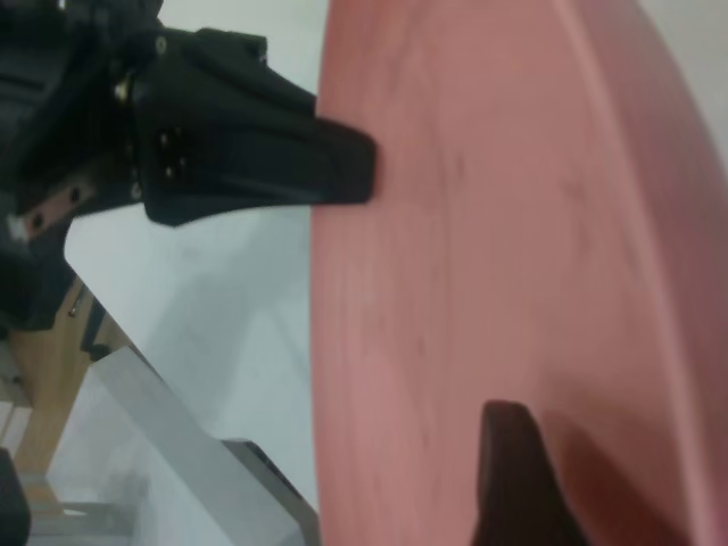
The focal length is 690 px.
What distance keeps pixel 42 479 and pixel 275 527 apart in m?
0.74

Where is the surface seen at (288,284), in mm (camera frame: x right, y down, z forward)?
(-46, 4, 461)

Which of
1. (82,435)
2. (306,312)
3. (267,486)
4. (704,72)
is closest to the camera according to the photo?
(704,72)

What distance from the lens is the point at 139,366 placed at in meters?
1.36

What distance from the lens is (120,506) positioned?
1183 millimetres

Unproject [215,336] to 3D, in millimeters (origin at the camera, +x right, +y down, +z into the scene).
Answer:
(-104, 42, 504)

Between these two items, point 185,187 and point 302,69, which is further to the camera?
point 302,69

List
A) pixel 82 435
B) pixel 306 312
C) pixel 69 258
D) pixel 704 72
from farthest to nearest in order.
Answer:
1. pixel 82 435
2. pixel 69 258
3. pixel 306 312
4. pixel 704 72

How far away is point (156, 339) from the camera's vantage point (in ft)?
1.84

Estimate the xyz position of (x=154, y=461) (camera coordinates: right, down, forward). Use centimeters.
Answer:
(-33.4, 30.0, 114.2)

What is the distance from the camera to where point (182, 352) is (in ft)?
1.74

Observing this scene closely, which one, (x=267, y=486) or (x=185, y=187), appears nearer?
(x=185, y=187)

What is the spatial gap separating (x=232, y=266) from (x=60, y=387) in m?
2.29

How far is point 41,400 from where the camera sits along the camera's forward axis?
8.595 ft

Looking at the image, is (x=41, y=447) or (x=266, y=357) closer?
(x=266, y=357)

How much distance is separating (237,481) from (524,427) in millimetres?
991

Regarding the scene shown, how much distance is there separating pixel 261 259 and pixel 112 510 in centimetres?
87.0

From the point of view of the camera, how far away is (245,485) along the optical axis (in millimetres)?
1028

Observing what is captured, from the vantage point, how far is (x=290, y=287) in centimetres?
45.8

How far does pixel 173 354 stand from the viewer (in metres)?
0.54

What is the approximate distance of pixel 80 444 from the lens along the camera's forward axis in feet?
4.42

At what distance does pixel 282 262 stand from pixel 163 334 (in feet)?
0.48

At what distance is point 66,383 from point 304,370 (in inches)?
92.11
